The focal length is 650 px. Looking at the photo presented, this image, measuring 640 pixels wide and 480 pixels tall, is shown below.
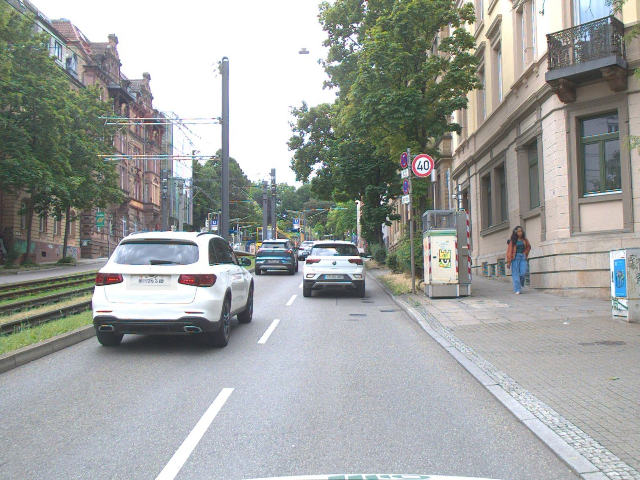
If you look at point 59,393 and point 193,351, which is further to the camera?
point 193,351

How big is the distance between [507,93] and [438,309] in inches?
348

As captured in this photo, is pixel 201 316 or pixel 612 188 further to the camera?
pixel 612 188

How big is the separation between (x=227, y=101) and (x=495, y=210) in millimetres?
13503

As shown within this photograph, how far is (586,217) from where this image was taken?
15.0 meters

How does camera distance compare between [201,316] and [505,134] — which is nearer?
[201,316]

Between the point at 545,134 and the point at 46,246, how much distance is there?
45871 mm

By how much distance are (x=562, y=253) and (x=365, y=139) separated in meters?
6.67

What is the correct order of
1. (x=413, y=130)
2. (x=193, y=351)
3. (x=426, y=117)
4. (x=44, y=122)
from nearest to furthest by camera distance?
(x=193, y=351)
(x=426, y=117)
(x=413, y=130)
(x=44, y=122)

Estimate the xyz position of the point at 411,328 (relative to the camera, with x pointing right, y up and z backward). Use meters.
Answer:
(1.68, -1.55, -11.82)

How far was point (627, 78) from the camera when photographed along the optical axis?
1425cm

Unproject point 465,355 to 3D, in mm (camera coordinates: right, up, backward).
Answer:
(1976, -1490, -8694)

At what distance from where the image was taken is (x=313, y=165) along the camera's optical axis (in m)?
38.4

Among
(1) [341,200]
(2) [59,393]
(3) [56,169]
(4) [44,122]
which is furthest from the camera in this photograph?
(1) [341,200]

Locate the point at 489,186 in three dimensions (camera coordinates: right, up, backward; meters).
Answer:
(6.24, 1.89, -23.57)

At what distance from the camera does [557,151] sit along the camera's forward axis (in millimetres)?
15486

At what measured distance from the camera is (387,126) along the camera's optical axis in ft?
63.6

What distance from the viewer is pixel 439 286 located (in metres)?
15.9

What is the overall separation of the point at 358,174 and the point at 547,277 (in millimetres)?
18902

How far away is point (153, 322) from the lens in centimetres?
817

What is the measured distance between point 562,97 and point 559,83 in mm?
499

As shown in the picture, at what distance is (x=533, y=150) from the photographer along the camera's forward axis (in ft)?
60.1

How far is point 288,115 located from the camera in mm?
40218
